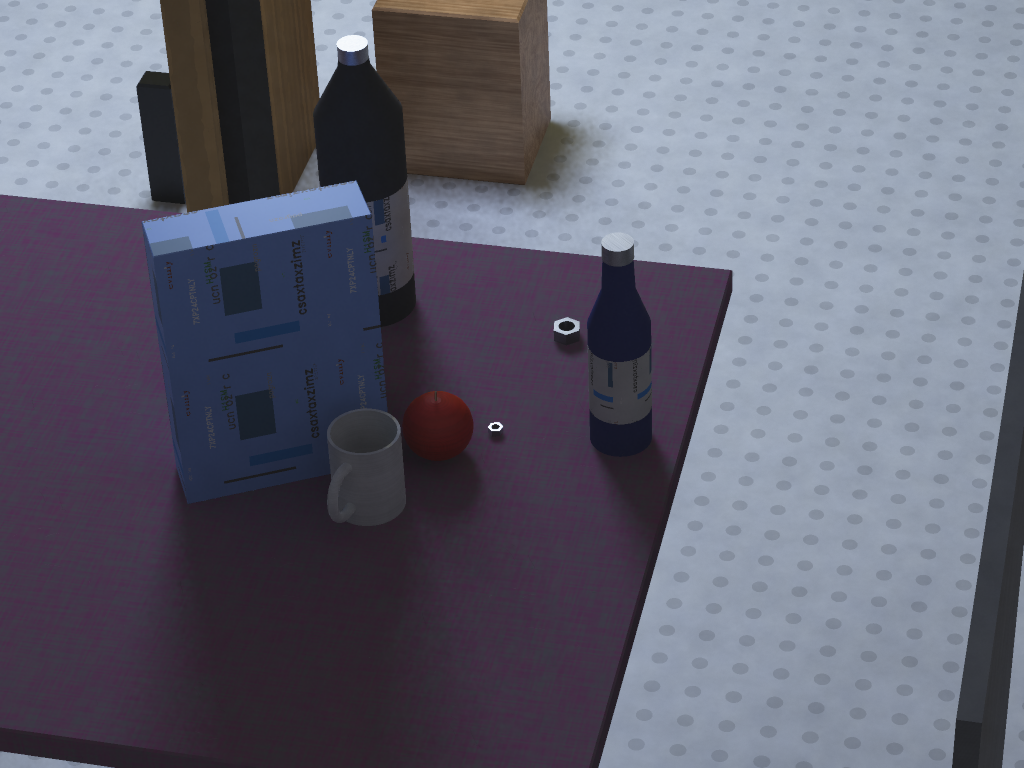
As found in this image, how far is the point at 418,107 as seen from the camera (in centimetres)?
448.0

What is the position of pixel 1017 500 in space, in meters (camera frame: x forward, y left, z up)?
(2.575, -0.453, -0.104)

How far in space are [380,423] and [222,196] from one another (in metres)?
1.547

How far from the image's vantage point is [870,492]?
12.857ft

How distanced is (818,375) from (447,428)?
1494mm

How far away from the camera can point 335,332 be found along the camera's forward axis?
2649mm

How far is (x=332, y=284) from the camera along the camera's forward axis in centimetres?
261.5

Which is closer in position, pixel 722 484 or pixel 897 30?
pixel 722 484

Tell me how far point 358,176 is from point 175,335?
0.308 m

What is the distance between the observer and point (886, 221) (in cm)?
441.8

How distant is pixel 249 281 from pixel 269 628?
312 millimetres

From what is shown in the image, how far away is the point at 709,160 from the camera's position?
14.982 ft

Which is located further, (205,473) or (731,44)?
(731,44)

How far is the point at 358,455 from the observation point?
2.635 m

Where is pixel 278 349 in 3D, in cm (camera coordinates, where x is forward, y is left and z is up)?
(264.2, 21.5, 3.2)

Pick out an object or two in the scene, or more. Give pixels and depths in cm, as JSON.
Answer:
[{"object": "bottle", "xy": [372, 160], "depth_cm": 280.5}, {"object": "box", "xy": [265, 334], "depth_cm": 262.8}]

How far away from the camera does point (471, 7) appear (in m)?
4.375

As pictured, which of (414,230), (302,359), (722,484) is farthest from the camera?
(414,230)
